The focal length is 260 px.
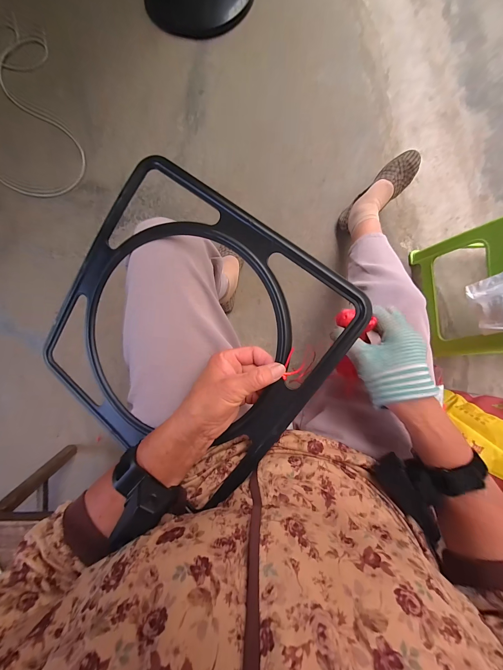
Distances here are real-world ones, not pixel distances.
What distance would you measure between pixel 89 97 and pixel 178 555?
1.283 meters

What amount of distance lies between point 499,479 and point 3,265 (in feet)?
4.799

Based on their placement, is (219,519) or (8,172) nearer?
(219,519)

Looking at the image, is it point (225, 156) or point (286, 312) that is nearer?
point (286, 312)

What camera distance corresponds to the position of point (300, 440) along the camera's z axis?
0.322 meters

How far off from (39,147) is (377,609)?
1369 millimetres

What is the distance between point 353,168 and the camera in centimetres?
83.5

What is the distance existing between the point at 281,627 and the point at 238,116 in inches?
45.55

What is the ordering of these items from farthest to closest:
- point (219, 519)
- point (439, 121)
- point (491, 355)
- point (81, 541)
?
point (439, 121), point (491, 355), point (81, 541), point (219, 519)

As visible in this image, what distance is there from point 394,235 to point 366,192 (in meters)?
0.184

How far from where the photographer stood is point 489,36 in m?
0.847

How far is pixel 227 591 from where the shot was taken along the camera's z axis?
0.176 metres

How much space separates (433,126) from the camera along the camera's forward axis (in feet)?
2.803

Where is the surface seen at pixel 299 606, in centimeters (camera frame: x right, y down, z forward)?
(3.0, 17.1, 16.4)

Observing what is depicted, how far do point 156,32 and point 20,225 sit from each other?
0.824 meters

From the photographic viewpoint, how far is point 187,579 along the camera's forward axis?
7.16 inches

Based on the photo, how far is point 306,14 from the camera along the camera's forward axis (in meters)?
0.890

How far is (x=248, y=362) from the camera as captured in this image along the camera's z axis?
0.307m

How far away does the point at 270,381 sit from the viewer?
27.4cm

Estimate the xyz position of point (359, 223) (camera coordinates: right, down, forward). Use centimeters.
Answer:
(29.3, -30.1, 70.5)

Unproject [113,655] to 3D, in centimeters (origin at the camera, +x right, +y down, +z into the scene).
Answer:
(-7.9, 18.4, 15.0)

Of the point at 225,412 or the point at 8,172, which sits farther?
the point at 8,172

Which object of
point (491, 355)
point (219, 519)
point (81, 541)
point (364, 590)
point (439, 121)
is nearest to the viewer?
point (364, 590)
